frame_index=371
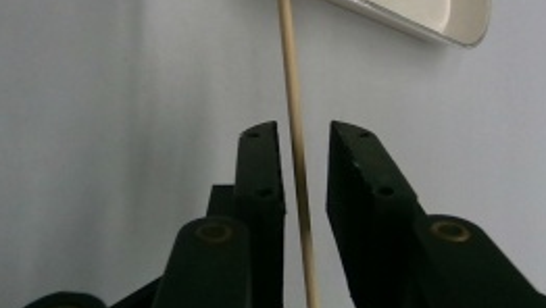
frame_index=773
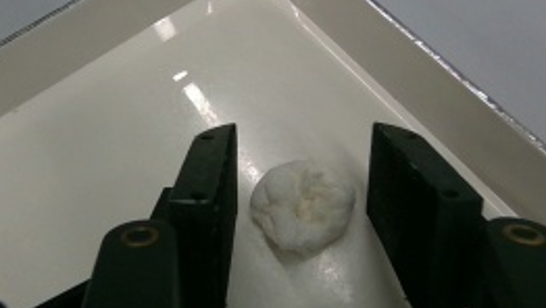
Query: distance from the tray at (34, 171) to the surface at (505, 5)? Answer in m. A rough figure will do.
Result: My estimate is 0.15 metres.
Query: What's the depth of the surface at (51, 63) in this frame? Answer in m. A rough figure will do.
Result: 0.13 metres, roughly.
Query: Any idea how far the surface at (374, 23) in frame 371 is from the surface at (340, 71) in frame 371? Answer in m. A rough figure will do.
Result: Looks like 0.03 metres.
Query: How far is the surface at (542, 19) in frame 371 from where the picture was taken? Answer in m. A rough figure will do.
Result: Estimated at 0.32 metres.
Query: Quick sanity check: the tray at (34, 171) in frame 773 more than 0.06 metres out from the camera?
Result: Yes
